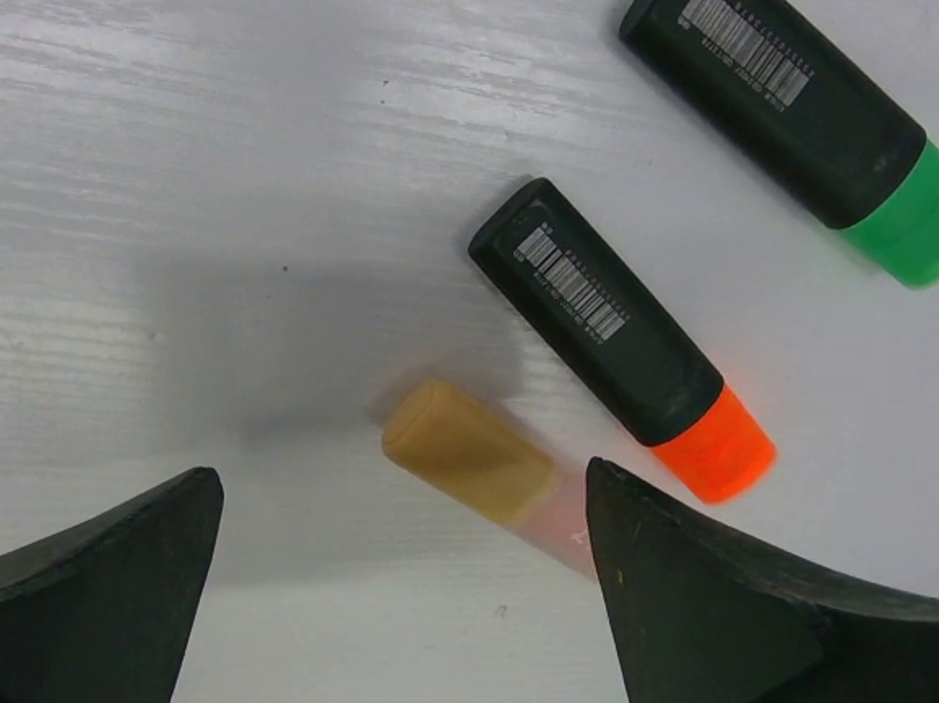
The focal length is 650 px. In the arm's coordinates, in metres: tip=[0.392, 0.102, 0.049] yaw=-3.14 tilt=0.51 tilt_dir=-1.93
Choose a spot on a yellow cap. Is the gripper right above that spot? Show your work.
Yellow cap: at (444, 437)
Going straight down, the gripper lands at: (397, 463)
Offset right in the picture ≈ 0.011 m
Offset up in the picture ≈ 0.007 m
Picture right, in the arm's axes = (cos(yaw), sin(yaw)) = (cos(-3.14), sin(-3.14)) = (-1.000, -0.002)
Picture up, in the arm's axes = (-sin(yaw), cos(yaw)) = (0.002, -1.000)
Move = offset right × picture right + offset up × picture up = 0.011 × (-1.000, -0.002) + 0.007 × (0.002, -1.000) = (-0.011, -0.007) m
New position = tip + move = (0.392, 0.102) + (-0.011, -0.007) = (0.381, 0.095) m
Distance to move = √((-0.011)² + (-0.007)²) = 0.013 m
Lined up (within 0.02 m)? 0.013 < 0.02, so yes
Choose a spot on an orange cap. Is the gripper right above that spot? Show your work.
Orange cap: at (722, 453)
Going straight down, the gripper lands at: (397, 463)
Offset right in the picture ≈ 0.088 m
Offset up in the picture ≈ -0.007 m
Picture right, in the arm's axes = (cos(yaw), sin(yaw)) = (cos(-3.14), sin(-3.14)) = (-1.000, -0.002)
Picture up, in the arm's axes = (-sin(yaw), cos(yaw)) = (0.002, -1.000)
Move = offset right × picture right + offset up × picture up = 0.088 × (-1.000, -0.002) + (-0.007) × (0.002, -1.000) = (-0.088, 0.007) m
New position = tip + move = (0.392, 0.102) + (-0.088, 0.007) = (0.304, 0.109) m
Distance to move = √((-0.088)² + 0.007²) = 0.088 m
Lined up (within 0.02 m)? 0.088 ≥ 0.02, so no
